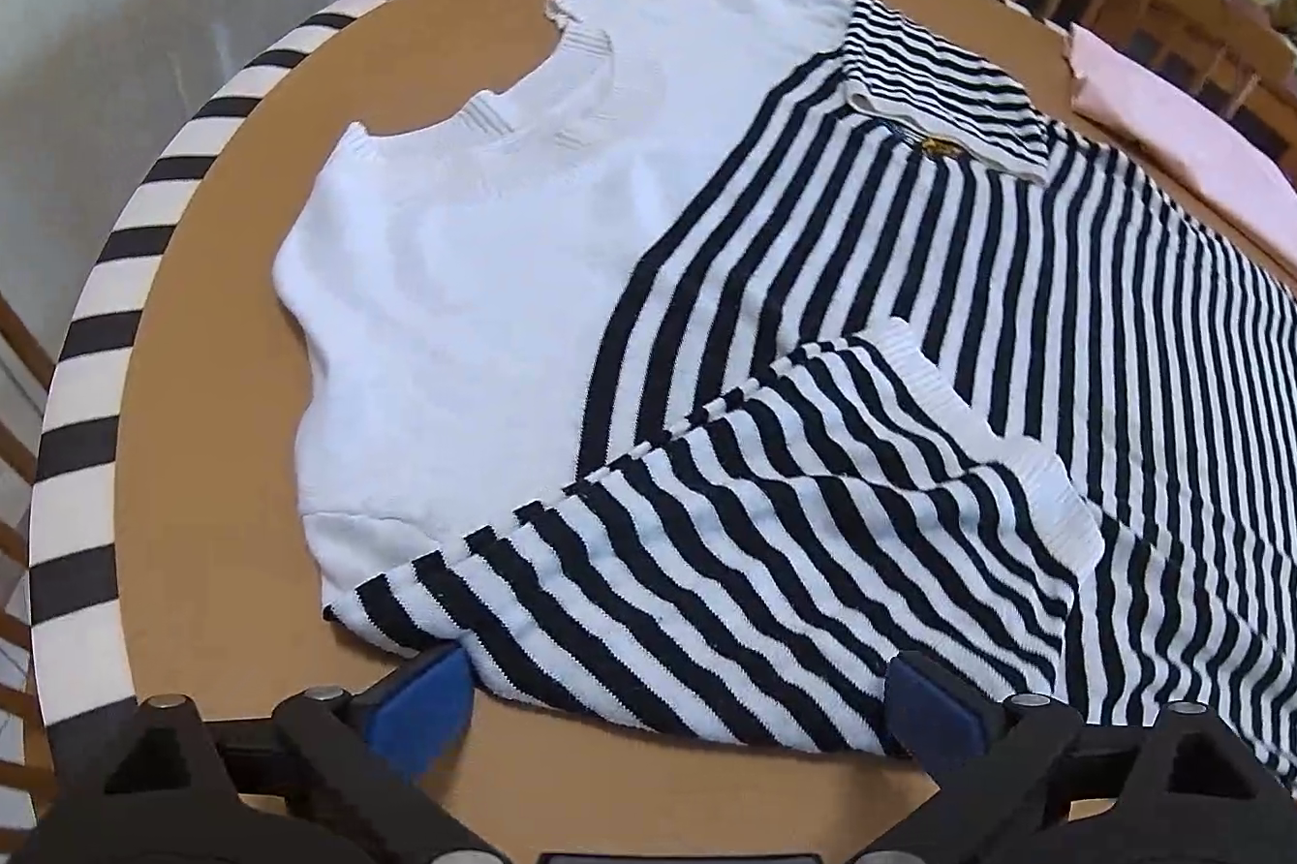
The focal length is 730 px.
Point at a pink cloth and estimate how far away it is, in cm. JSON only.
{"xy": [1118, 93], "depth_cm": 41.6}
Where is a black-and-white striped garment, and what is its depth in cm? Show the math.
Location: (730, 582)
Edges: (649, 443), (815, 750)
Span in pixels = sqrt((815 - 649)^2 + (750 - 443)^2) = 349 px
Actual span: about 8.5 cm
Depth = focal length * actual span / span in pixels = 730 * 8.5 / 349 = 17.8 cm
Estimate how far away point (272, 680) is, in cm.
14.7
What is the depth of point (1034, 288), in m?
0.265
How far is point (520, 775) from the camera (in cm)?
14.9
